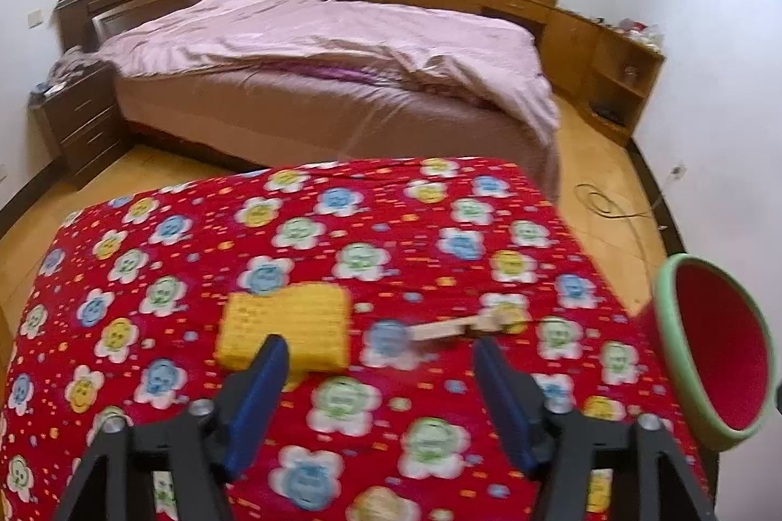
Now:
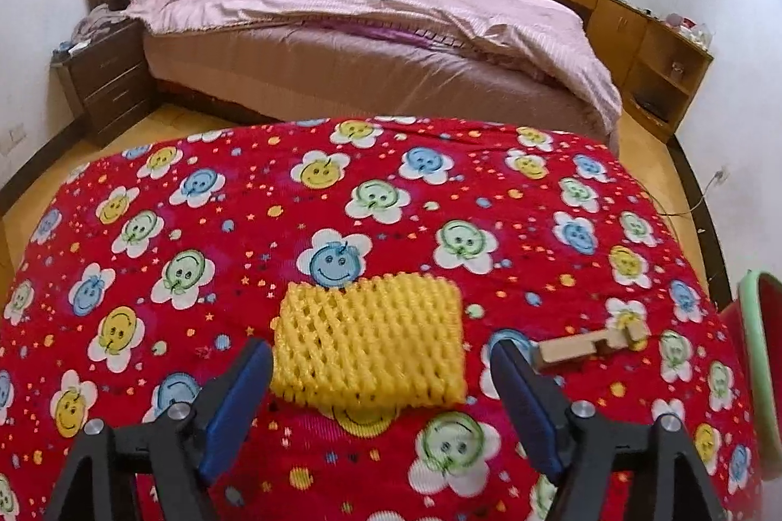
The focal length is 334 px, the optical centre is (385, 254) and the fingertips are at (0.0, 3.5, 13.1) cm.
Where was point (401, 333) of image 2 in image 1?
[302, 321]
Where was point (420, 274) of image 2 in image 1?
[323, 283]
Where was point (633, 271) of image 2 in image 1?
[515, 270]
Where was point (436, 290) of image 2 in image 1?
[332, 293]
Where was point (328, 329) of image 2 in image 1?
[256, 321]
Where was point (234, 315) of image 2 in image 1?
[198, 318]
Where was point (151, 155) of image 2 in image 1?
[133, 205]
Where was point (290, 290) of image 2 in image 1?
[233, 299]
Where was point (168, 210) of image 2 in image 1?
[150, 247]
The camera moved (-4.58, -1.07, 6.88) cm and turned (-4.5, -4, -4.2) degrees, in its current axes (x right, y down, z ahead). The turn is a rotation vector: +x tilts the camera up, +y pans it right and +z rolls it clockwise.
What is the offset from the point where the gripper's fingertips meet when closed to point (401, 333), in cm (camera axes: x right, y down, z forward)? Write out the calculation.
Match in image 1: (302, 321)
Lens distortion: small
Corrected for the turn = (302, 321) rotated by (4.5, 4, 4.2) degrees = (324, 288)
Shift in x = 324 − 401 = -77 px
Pixels from centre = 324 − 385 = -61 px
Depth = (focal length × move right − pixels from centre × move ahead) ÷ shift = (334 × (-4.58) − (-61) × 6.88) ÷ (-77) = (-1529.72 − (-419.68)) ÷ (-77) = -1110.04 ÷ (-77) = 14.4 cm
Right of the camera = (x − centre x) × depth ÷ focal length = (401 − 385) × 14.4 ÷ 334 = 0.7 cm
Down from the camera = (y − centre y) × depth ÷ focal length = (333 − 254) × 14.4 ÷ 334 = 3.4 cm
From the fingertips = (right, down, depth) − fingertips = (0.7, 3.4, 14.4) − (0.0, 3.5, 13.1) = (0.7, -0.1, 1.3) cm
If I closed now, would that point be between the fingertips? maybe
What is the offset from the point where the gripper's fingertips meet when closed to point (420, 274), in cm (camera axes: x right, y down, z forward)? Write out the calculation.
Match in image 1: (323, 283)
Lens distortion: small
Corrected for the turn = (323, 283) rotated by (4.5, 4, 4.2) degrees = (346, 253)
Shift in x = 346 − 420 = -74 px
Pixels from centre = 346 − 385 = -39 px
Depth = (focal length × move right − pixels from centre × move ahead) ÷ shift = (334 × (-4.58) − (-39) × 6.88) ÷ (-74) = (-1529.72 − (-268.32)) ÷ (-74) = -1261.4 ÷ (-74) = 17.0 cm
Right of the camera = (x − centre x) × depth ÷ focal length = (420 − 385) × 17.0 ÷ 334 = 1.8 cm
Down from the camera = (y − centre y) × depth ÷ focal length = (274 − 254) × 17.0 ÷ 334 = 1.0 cm
From the fingertips = (right, down, depth) − fingertips = (1.8, 1.0, 17.0) − (0.0, 3.5, 13.1) = (1.8, -2.5, 3.9) cm
If I closed now, would that point be between the fingertips? no
